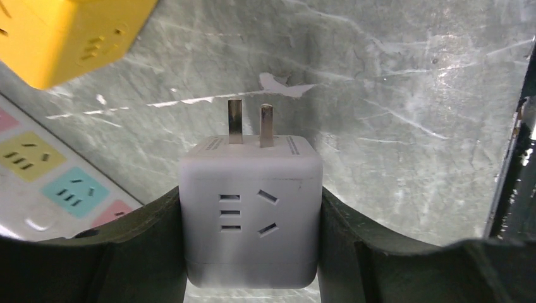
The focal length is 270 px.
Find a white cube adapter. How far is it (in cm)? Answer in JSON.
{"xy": [250, 179], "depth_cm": 10.2}
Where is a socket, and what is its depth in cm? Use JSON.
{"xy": [28, 156], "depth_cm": 20.0}
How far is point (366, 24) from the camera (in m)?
0.136
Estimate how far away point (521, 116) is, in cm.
14.2
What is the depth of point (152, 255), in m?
0.086
